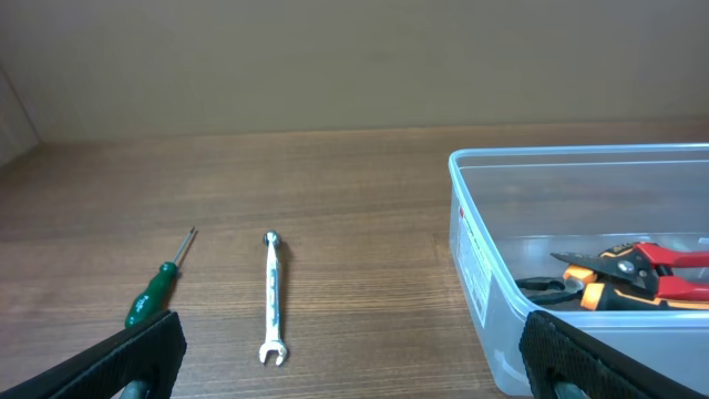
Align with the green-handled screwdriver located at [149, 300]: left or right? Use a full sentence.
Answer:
Relative to the end effector, the green-handled screwdriver located at [149, 300] falls on the left.
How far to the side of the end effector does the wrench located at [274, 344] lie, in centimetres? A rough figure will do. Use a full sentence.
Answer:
The lateral offset of the wrench located at [274, 344] from the gripper fingertips is 6 cm left.
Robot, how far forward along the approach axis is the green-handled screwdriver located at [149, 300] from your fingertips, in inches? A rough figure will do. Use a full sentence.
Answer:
Only counting the approach direction, the green-handled screwdriver located at [149, 300] is forward of the fingertip plane by 6 in.
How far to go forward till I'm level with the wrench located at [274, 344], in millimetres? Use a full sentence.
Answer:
The along-axis distance from the fingertips to the wrench located at [274, 344] works out to 124 mm.
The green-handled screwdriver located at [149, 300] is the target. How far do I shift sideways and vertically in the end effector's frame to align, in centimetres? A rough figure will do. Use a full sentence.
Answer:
Aligning the claw with the green-handled screwdriver located at [149, 300] in the end effector's frame takes 17 cm left and 13 cm down.
